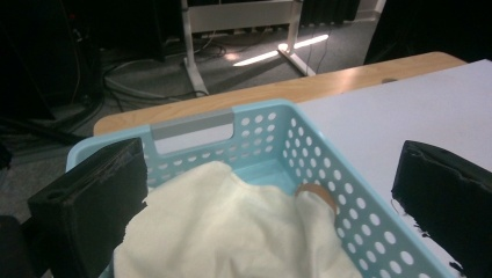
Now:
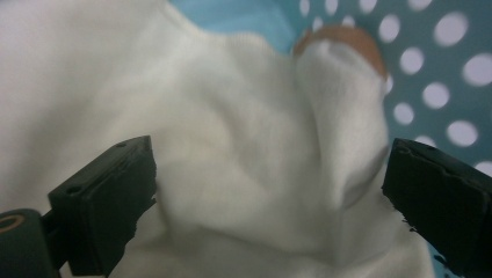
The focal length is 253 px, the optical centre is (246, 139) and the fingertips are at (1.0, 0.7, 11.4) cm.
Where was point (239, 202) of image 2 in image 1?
[270, 267]
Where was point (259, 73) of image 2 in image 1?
[277, 205]
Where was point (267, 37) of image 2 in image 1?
[280, 187]
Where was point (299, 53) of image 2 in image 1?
[296, 196]
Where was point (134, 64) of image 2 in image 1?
[216, 201]
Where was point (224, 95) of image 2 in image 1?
[260, 216]
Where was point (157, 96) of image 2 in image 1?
[226, 216]
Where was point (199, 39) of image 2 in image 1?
[245, 188]
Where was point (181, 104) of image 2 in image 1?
[239, 220]
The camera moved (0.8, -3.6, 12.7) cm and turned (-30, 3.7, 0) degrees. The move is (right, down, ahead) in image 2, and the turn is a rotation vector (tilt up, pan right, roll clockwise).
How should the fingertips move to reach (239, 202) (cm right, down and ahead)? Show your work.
In image 1: (270, 267)
Lens distortion: small
Corrected for the turn = (270, 267) rotated by (30, -3.7, 0) degrees = (252, 125)
Shift in y = 125 − 202 = -77 px
Pixels from centre = 125 − 139 = -14 px
Depth = (focal length × move down − pixels from centre × move ahead) / shift = (253 × (-3.6) − (-14) × 12.7) / (-77) = (-910.8 − (-177.8)) / (-77) = -733 / (-77) = 9.5 cm
Right of the camera = (x − centre x) × depth / focal length = (239 − 246) × 9.5 / 253 = -0.3 cm
Down from the camera = (y − centre y) × depth / focal length = (202 − 139) × 9.5 / 253 = 2.4 cm
From the fingertips = (right, down, depth) − fingertips = (-0.3, 2.4, 9.5) − (1.0, 0.7, 11.4) = (-1.3, 1.7, -1.9) cm
Between the fingers? maybe
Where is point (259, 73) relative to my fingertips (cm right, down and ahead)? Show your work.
In image 1: (277, 205)
Lens distortion: small
Corrected for the turn = (277, 205) rotated by (30, -3.7, 0) degrees = (260, 69)
Shift in y = 69 − 73 = -4 px, too small to triangulate
Estimated depth ≈ 13.1 cm
Right of the camera = (x − centre x) × depth / focal length = (259 − 246) × 13.1 / 253 = 0.7 cm
Down from the camera = (y − centre y) × depth / focal length = (73 − 139) × 13.1 / 253 = -3.4 cm
From the fingertips = (right, down, depth) − fingertips = (0.7, -3.4, 13.1) − (1.0, 0.7, 11.4) = (-0.3, -4.1, 1.7) cm
Between the fingers? no
